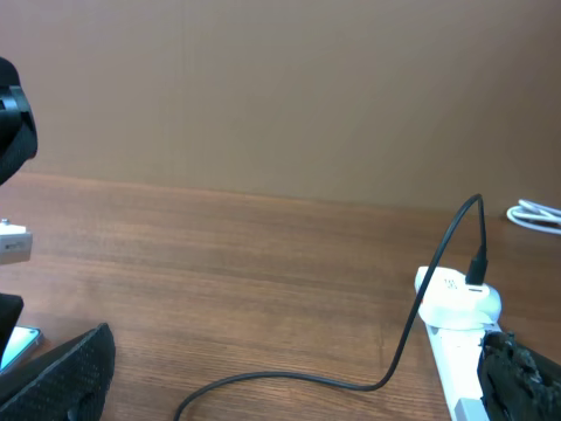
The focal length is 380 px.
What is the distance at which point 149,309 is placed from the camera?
1.255 feet

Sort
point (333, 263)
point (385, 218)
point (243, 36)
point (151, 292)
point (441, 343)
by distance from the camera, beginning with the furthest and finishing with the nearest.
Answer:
point (385, 218) > point (243, 36) > point (333, 263) > point (151, 292) > point (441, 343)

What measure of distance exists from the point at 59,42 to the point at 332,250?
51.3 cm

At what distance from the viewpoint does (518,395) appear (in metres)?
0.077

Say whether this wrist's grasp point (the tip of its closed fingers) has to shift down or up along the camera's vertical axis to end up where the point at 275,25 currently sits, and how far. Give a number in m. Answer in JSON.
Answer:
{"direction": "up", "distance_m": 0.297}

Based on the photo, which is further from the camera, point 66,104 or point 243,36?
point 66,104

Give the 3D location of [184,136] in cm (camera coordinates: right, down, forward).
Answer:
(-15.6, -12.1, 62.6)

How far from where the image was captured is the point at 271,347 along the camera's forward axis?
34.2cm

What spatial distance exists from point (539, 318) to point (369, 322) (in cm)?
18.8

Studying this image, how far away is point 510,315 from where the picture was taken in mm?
395

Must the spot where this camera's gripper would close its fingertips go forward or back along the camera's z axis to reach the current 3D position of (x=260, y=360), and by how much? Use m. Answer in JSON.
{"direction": "forward", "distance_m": 0.234}

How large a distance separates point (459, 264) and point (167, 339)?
0.365 m

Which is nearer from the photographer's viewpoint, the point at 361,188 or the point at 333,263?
the point at 333,263

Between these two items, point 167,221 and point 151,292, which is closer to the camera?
point 151,292

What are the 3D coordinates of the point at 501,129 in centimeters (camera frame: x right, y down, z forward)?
(33.9, -12.4, 56.1)

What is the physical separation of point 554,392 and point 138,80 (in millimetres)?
637

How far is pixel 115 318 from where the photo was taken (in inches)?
14.51

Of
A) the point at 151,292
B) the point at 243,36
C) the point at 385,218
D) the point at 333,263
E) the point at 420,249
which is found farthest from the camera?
the point at 385,218

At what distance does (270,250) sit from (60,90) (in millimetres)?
435

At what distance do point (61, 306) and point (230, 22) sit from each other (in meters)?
0.422

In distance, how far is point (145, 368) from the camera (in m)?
0.316

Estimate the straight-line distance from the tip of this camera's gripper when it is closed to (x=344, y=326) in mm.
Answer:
293

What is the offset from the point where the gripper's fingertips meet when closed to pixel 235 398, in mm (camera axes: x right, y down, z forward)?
(-39, 111, 200)

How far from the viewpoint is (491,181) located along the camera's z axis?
59.9 cm

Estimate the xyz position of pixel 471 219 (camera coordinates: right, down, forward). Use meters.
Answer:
(0.314, 0.014, 0.606)

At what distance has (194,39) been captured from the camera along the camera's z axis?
55.7 cm

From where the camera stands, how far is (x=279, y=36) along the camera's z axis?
1.778 ft
